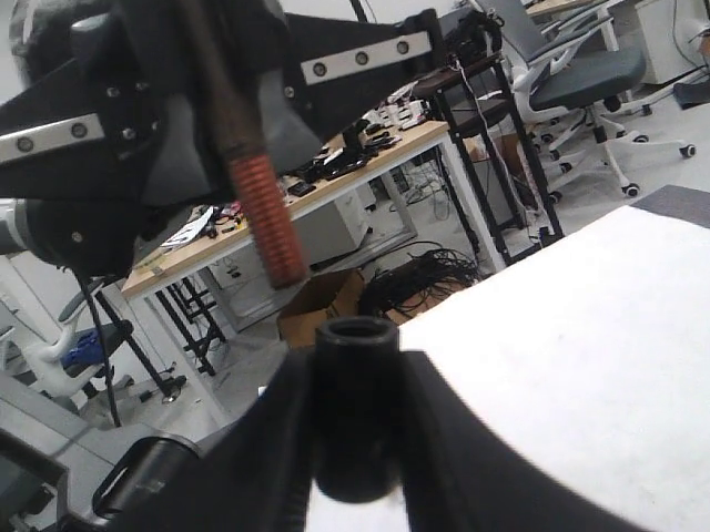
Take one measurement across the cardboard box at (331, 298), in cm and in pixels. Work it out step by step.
True size ≈ 40.9 cm
Opposite edges: (280, 332), (362, 278)
Apparent size = √((362 - 280)² + (332 - 278)²) = 98 px
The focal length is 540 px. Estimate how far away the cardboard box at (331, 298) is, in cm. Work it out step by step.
Depth = focal length × true size / apparent size = 540 × 40.9 / 98 = 225.4 cm
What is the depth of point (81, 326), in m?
2.560
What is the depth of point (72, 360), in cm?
236.3
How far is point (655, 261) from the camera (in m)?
0.652
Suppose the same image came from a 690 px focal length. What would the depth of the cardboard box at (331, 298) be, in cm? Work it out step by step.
Depth = focal length × true size / apparent size = 690 × 40.9 / 98 = 288.0 cm
